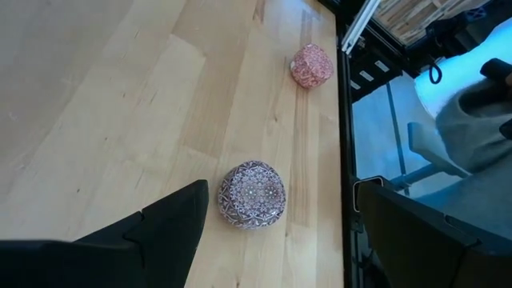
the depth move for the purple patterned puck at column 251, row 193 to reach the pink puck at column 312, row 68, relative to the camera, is farther
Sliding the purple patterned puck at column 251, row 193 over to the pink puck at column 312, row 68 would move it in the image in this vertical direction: up.
